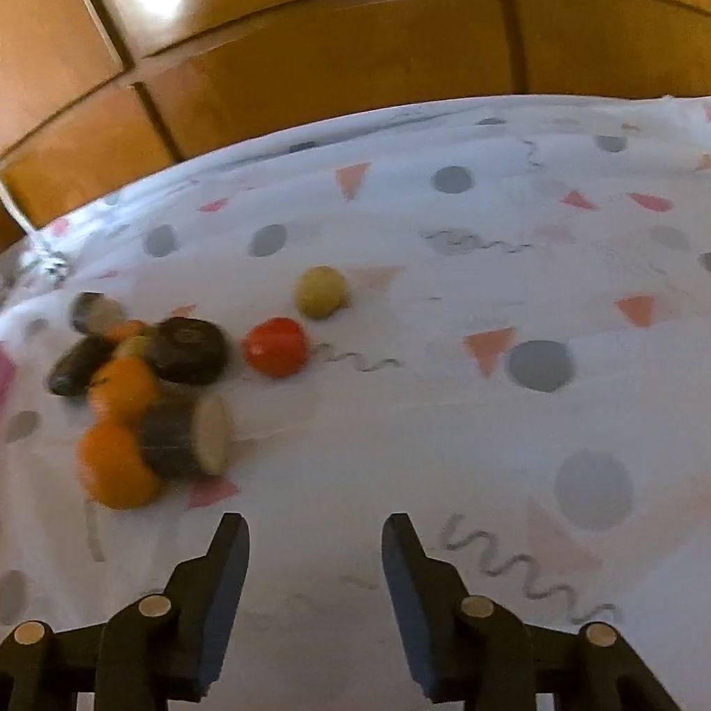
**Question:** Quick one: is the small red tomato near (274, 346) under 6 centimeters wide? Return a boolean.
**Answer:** True

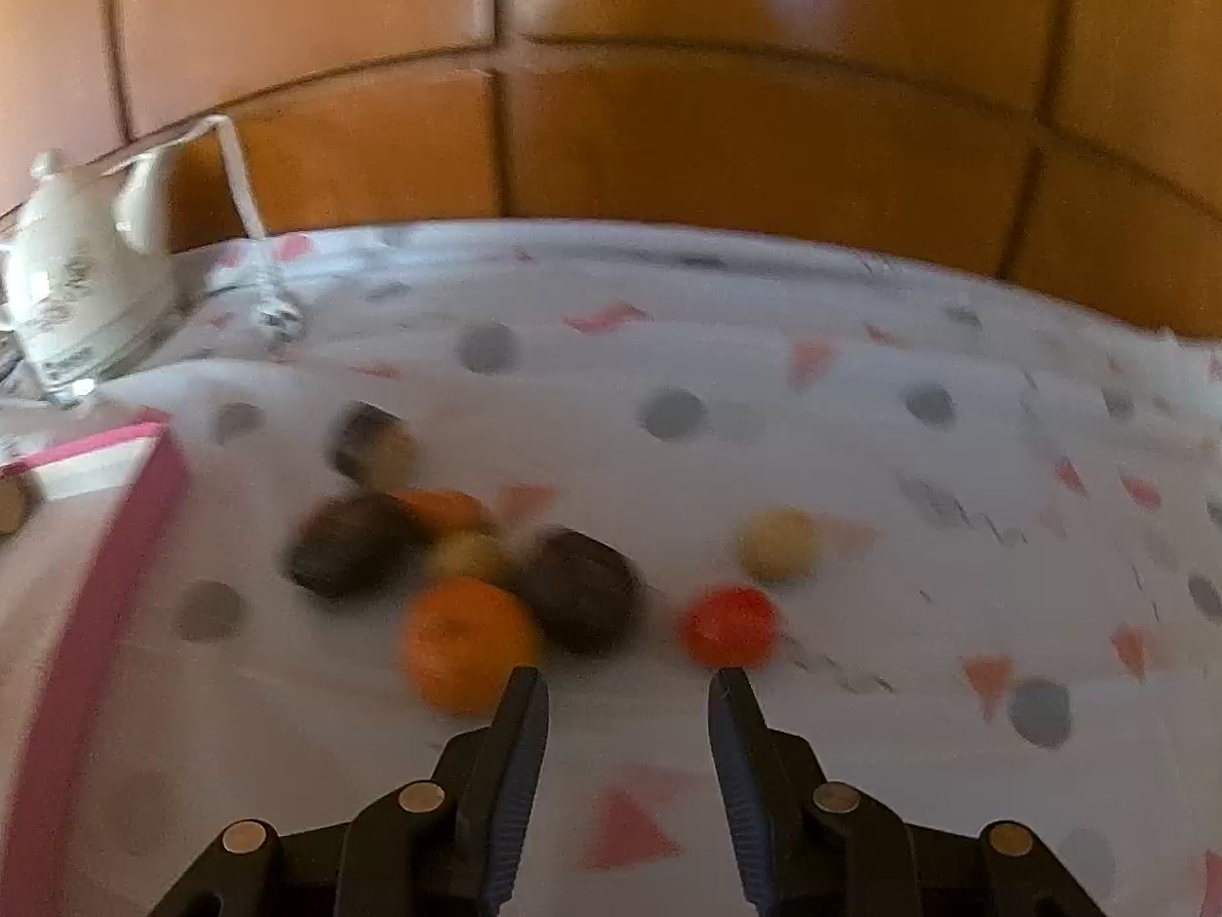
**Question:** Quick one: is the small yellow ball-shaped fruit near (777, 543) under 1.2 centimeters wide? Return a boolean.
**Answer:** False

